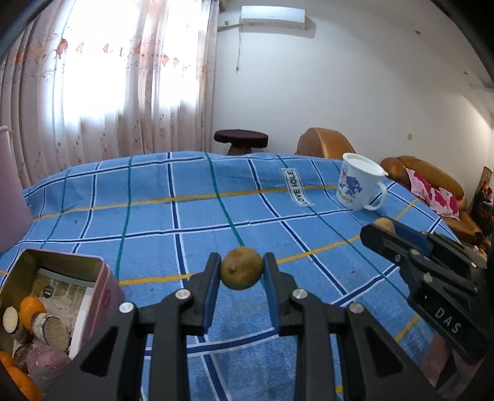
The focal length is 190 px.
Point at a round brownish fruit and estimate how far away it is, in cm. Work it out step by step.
Location: (242, 268)
Edges: (237, 290), (247, 246)
Span in the image = sqrt((247 - 237)^2 + (290 - 246)^2) = 45 px
Actual span ≈ 2.7 cm
Depth = focal length * actual span / span in the image = 190 * 2.7 / 45 = 11.4 cm
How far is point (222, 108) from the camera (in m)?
2.199
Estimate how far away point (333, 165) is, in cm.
41.6
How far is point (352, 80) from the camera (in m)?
1.646
